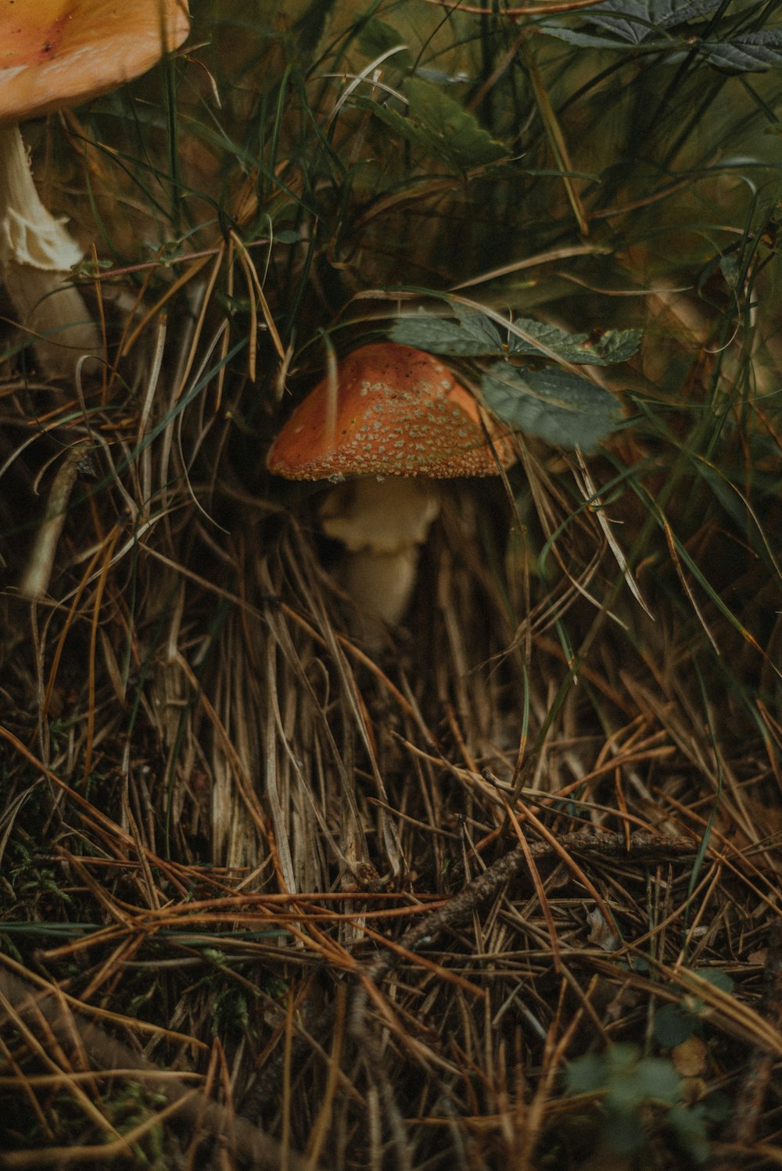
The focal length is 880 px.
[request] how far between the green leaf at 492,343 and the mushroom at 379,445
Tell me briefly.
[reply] approx 0.045 m
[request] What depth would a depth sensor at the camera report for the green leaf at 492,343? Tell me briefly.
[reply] 0.263 m, roughly.
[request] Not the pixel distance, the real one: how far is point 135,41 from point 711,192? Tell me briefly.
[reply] Roughly 0.213 m in a straight line.
